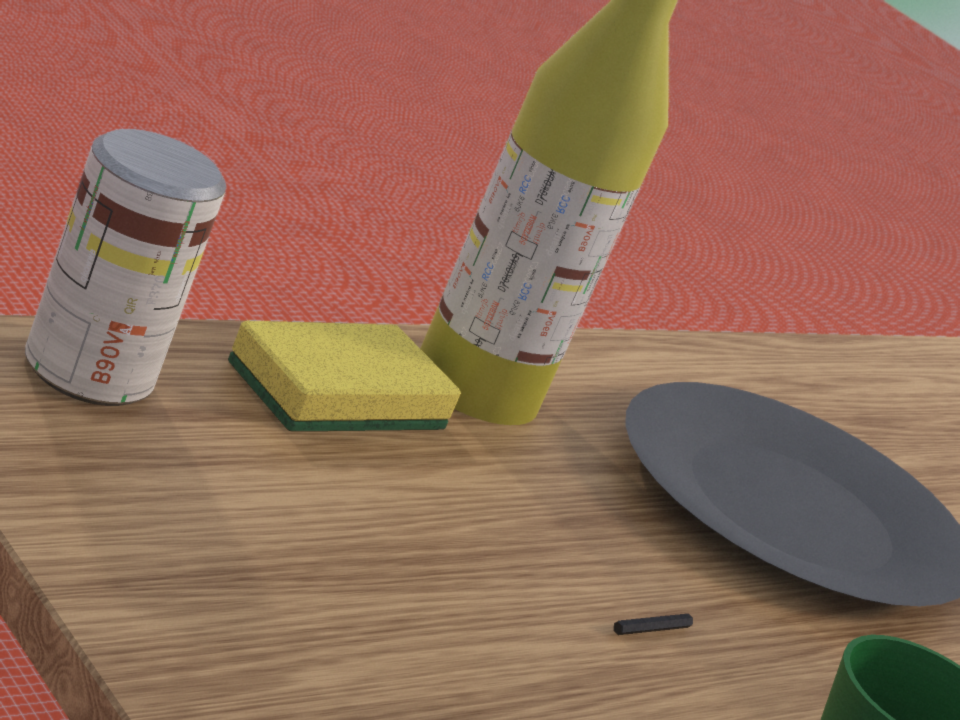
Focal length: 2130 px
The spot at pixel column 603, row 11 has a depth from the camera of 111.2 centimetres.
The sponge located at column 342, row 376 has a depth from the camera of 110.1 centimetres.
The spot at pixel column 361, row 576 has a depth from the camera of 98.8 centimetres.
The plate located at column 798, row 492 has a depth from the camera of 124.3 centimetres.
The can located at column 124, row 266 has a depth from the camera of 99.5 centimetres.
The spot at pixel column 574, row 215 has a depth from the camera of 112.4 centimetres.
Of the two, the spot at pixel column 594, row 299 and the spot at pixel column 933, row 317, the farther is the spot at pixel column 933, row 317.
